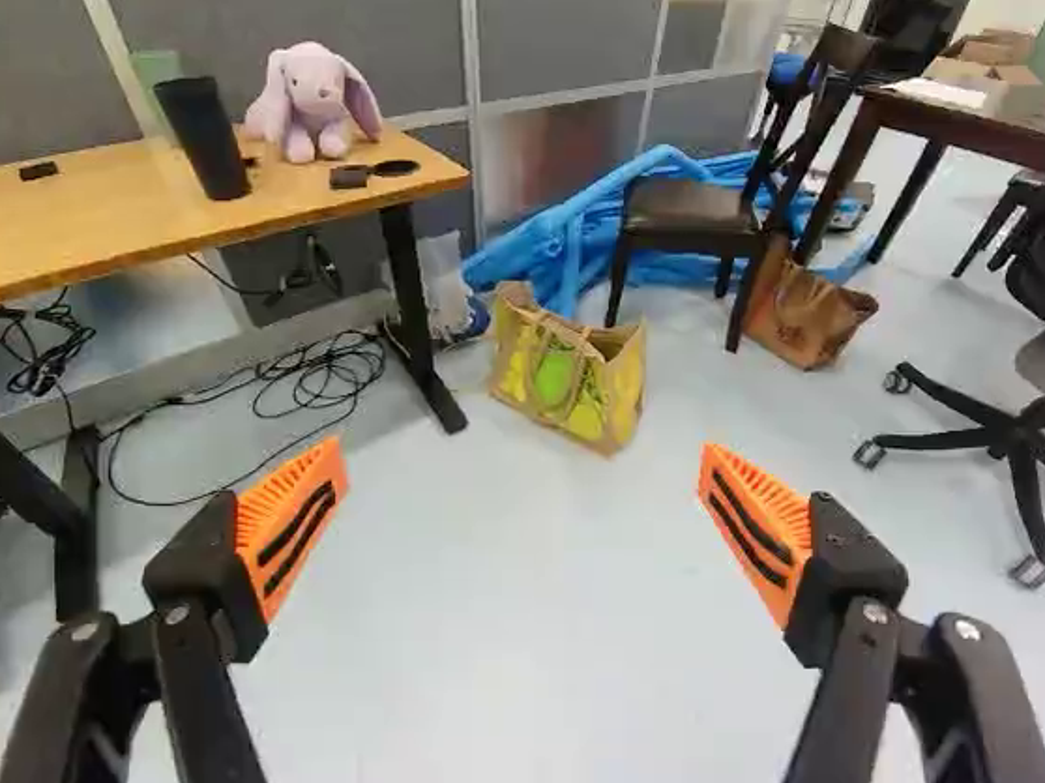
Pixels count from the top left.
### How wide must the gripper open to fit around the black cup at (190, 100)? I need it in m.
about 0.077 meters

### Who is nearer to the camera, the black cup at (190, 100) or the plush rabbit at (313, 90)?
the black cup

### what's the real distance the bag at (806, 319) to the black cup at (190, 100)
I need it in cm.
about 163.1 centimeters

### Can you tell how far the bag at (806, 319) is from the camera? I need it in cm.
about 144.0 centimeters

